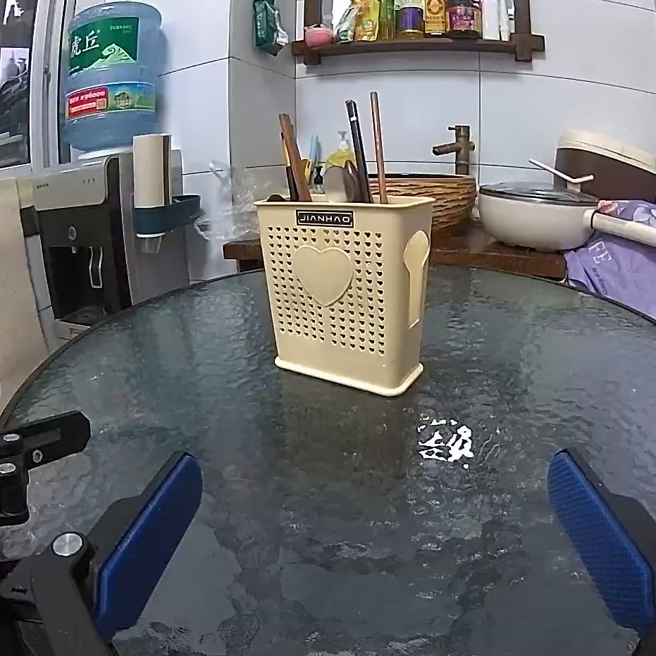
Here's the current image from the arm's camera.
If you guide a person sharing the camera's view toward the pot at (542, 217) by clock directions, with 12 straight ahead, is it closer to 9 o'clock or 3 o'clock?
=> 3 o'clock
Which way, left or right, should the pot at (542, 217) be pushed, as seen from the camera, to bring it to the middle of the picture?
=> left
